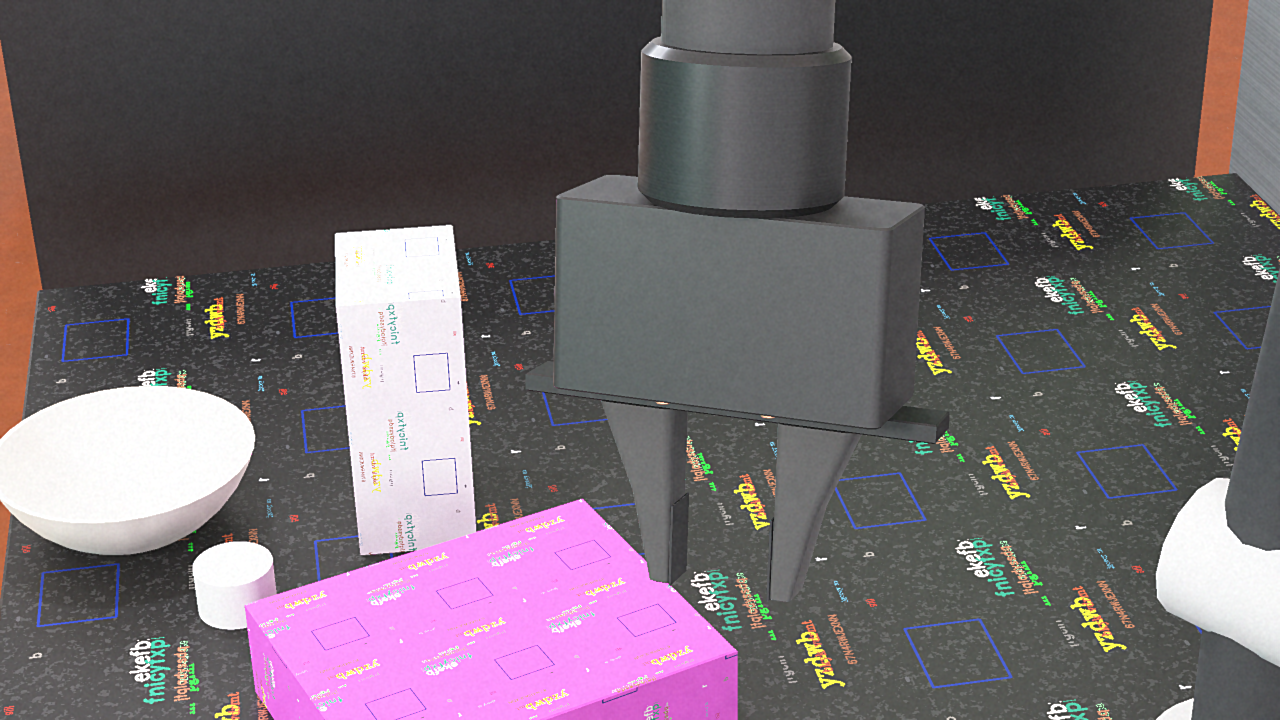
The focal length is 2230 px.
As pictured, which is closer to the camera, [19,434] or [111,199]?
[19,434]

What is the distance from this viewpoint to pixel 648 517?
708 mm

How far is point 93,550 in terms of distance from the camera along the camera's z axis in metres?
1.234

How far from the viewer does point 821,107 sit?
650mm

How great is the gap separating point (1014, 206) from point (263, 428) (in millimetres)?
594

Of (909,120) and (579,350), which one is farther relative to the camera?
(909,120)

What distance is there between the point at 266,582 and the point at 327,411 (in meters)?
0.222

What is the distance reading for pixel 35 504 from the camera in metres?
1.280

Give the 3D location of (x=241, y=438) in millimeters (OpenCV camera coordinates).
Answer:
(-232, 46, 1297)

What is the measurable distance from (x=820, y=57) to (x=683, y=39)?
4.0 cm

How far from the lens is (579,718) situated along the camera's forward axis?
41.12 inches

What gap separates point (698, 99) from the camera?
64.5 centimetres

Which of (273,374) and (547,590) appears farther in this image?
(273,374)

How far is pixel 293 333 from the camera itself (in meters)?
1.492

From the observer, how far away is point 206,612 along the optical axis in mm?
1196

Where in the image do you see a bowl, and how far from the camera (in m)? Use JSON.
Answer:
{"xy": [124, 467], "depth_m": 1.327}

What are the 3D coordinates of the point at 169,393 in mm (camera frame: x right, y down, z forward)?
(-281, 20, 1332)

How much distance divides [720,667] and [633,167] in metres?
0.711
